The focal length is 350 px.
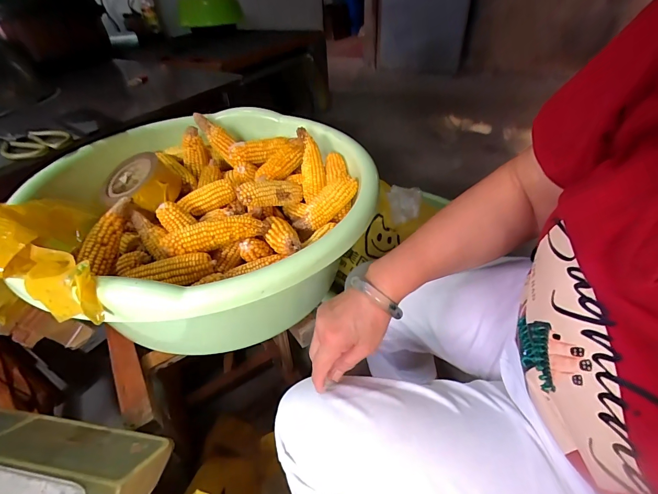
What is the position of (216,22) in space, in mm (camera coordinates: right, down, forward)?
(-477, -955, 1486)

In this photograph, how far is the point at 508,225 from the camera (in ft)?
1.209

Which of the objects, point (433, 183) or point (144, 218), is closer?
point (144, 218)

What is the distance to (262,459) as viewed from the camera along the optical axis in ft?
2.157

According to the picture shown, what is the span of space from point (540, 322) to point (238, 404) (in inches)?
33.21

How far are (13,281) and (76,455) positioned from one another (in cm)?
21.1

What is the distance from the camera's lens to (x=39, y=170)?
0.640 metres

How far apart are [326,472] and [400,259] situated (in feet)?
0.825

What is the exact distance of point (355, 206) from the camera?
500mm

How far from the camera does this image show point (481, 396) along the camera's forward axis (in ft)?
1.172

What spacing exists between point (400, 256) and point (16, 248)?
1.454ft

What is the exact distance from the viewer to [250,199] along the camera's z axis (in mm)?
594

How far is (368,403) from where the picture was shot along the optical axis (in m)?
0.374

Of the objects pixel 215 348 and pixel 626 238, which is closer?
pixel 626 238

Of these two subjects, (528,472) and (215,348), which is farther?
(215,348)

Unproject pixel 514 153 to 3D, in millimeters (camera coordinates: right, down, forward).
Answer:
(1087, -551, 2049)

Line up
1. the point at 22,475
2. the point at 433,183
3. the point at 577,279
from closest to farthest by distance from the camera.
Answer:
the point at 577,279
the point at 22,475
the point at 433,183

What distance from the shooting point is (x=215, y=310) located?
38.7cm

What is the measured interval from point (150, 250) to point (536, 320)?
53.6 centimetres

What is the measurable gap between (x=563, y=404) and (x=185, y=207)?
592 mm

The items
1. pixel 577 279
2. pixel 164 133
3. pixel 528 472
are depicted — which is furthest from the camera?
pixel 164 133

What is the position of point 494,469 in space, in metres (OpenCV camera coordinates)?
(0.138, 0.185, 0.291)

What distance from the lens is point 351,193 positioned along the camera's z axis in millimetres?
592
